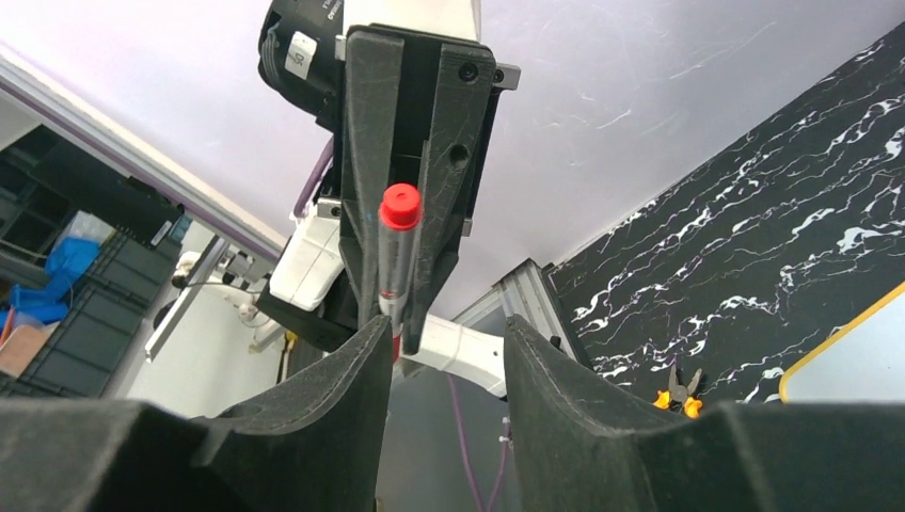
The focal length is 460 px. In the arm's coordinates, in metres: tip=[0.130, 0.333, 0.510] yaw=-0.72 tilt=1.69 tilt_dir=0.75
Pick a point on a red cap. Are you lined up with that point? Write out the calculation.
Red cap: at (400, 207)
Going straight down, the gripper lands at: (447, 319)
Error right in the image ≈ 0.022 m (measured parallel to the ground, though from here the point appears left of the landing spot)
Error up in the image ≈ -0.007 m (measured parallel to the ground, though from here the point appears above the landing spot)
Image right, in the arm's axes = (cos(yaw), sin(yaw)) = (cos(-0.72), sin(-0.72)) = (0.752, -0.659)
Image up, in the arm's axes = (-sin(yaw), cos(yaw)) = (0.659, 0.752)
Move = error right × image right + error up × image up = 0.022 × (0.752, -0.659) + (-0.007) × (0.659, 0.752) = (0.012, -0.020) m
Goal = tip + move = (0.130, 0.333) + (0.012, -0.020) = (0.142, 0.313) m
Length of the move = √(0.012² + (-0.020)²) = 0.023 m
Lined up (within 0.02 m)? 0.023 ≥ 0.02, so no
